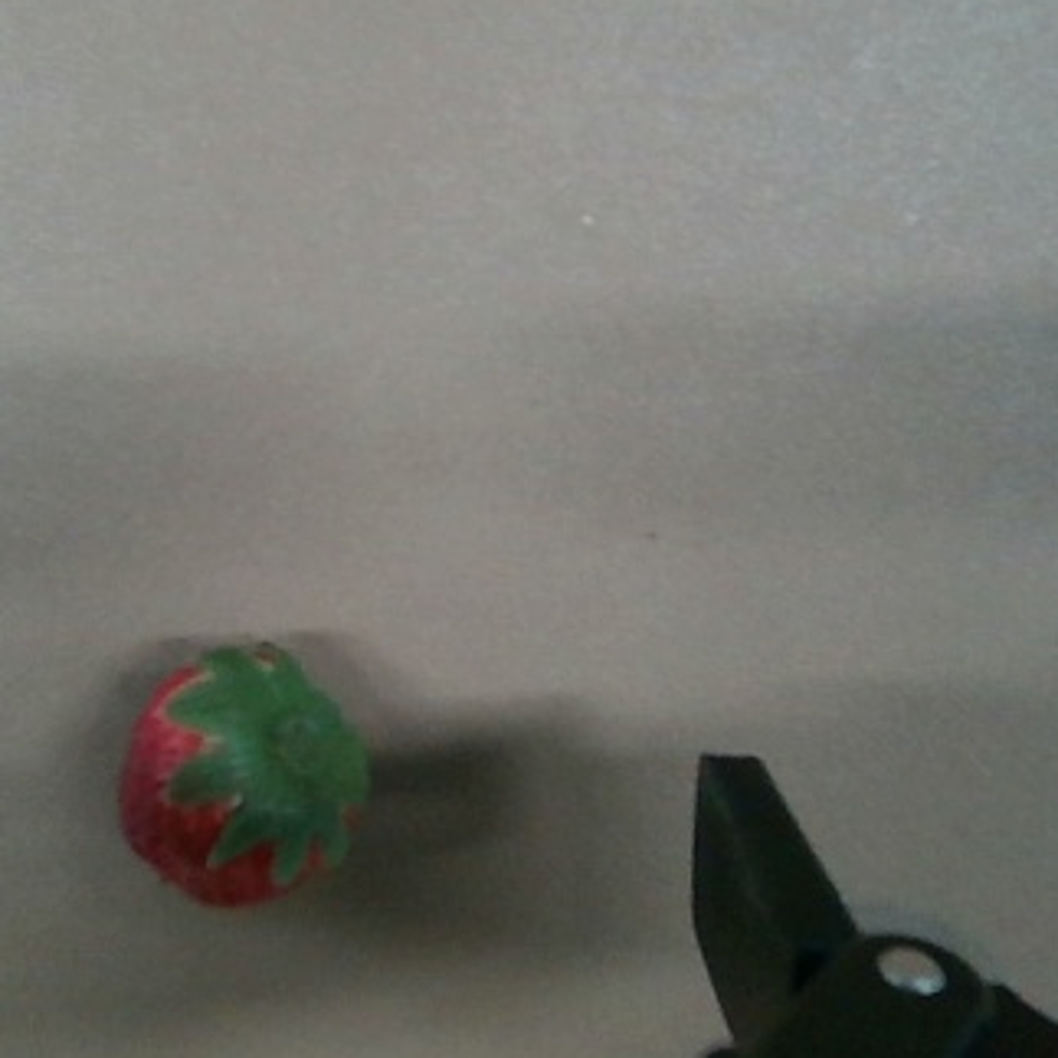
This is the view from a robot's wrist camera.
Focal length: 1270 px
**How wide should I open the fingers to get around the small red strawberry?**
29 mm

